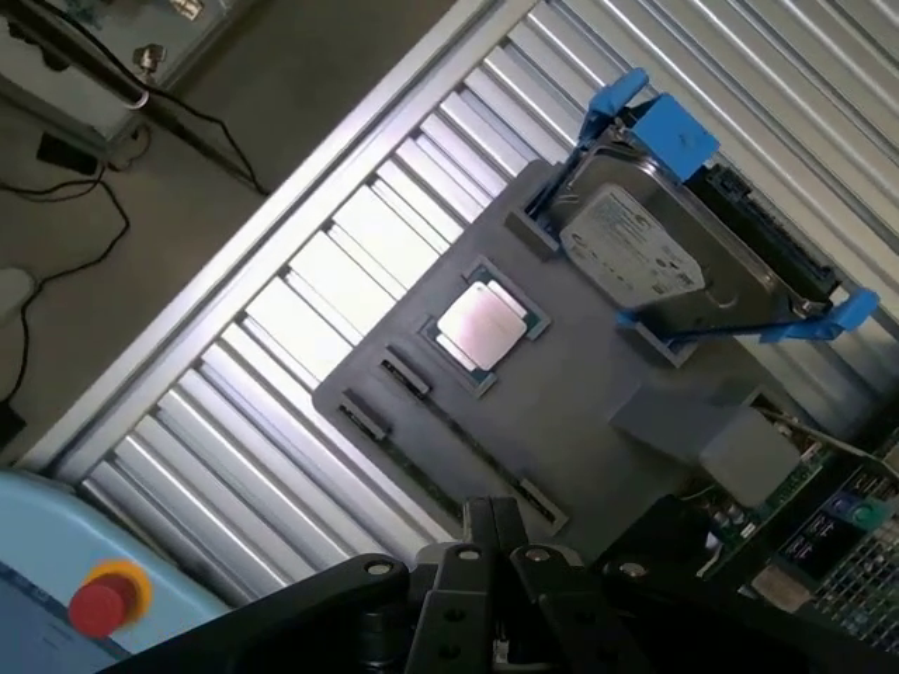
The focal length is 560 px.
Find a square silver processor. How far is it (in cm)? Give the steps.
Location: (482, 326)
Edges: (452, 356), (510, 298)
Size in pixels = √((510 - 452)² + (356 - 298)²) = 82 px
Real size ≈ 4.9 cm
Distance from the camera = focal length × real size / size in pixels = 560 × 4.9 / 82 = 33.5 cm
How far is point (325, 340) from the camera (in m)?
0.347
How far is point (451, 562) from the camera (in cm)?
10.4
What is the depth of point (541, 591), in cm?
9.2
